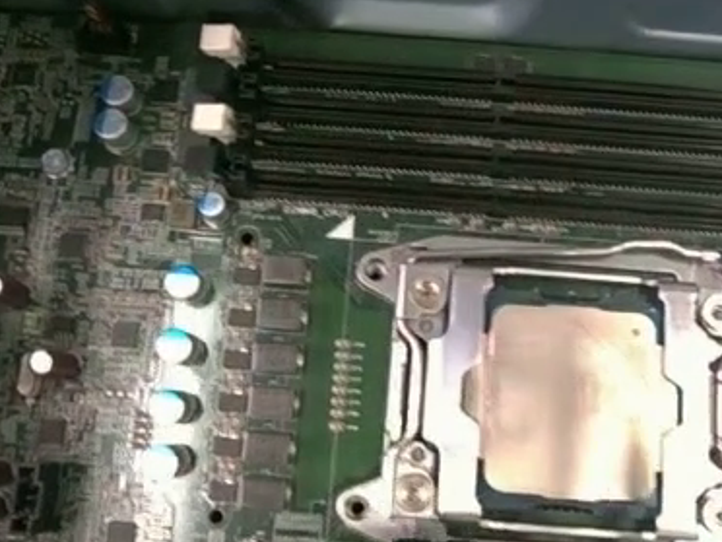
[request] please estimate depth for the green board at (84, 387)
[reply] The range from the camera to the green board at (84, 387) is 18.3 centimetres.
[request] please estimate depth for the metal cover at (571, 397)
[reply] The range from the camera to the metal cover at (571, 397) is 17.3 centimetres.
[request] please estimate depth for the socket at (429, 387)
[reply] The range from the camera to the socket at (429, 387) is 17.7 centimetres.
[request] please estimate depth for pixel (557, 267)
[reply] The range from the camera to pixel (557, 267) is 18.3 centimetres.
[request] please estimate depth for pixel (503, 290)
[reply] The range from the camera to pixel (503, 290) is 18.2 centimetres.
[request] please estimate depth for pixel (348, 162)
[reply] The range from the camera to pixel (348, 162) is 19.1 centimetres.
